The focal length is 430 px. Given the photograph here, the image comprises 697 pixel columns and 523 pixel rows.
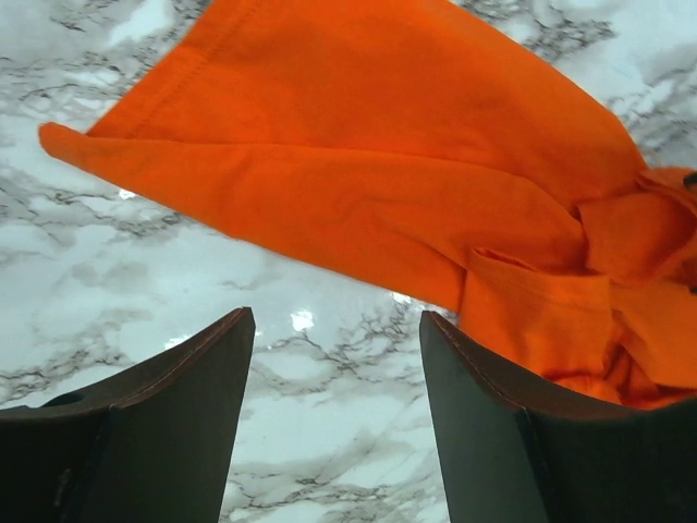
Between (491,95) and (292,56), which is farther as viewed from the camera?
(491,95)

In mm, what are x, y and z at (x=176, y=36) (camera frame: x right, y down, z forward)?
(-100, -132, 242)

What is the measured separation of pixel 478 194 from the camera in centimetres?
28.3

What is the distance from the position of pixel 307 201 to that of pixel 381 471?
20.8cm

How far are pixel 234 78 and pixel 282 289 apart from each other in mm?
130

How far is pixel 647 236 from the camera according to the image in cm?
27.9

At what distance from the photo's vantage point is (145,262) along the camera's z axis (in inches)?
10.24

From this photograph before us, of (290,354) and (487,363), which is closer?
(487,363)

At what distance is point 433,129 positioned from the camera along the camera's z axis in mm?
273

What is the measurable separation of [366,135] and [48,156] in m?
0.185

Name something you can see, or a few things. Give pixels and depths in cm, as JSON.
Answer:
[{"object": "t-shirt", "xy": [381, 163], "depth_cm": 27.2}]

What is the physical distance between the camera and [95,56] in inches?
9.28

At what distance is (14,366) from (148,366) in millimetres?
232

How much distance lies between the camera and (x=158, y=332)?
26.9 cm

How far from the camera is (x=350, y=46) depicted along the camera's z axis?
0.827 ft

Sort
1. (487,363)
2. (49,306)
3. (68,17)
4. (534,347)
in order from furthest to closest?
1. (534,347)
2. (49,306)
3. (68,17)
4. (487,363)

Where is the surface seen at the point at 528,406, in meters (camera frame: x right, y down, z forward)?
(0.028, 0.023, 0.068)

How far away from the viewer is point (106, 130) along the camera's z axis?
24.1cm
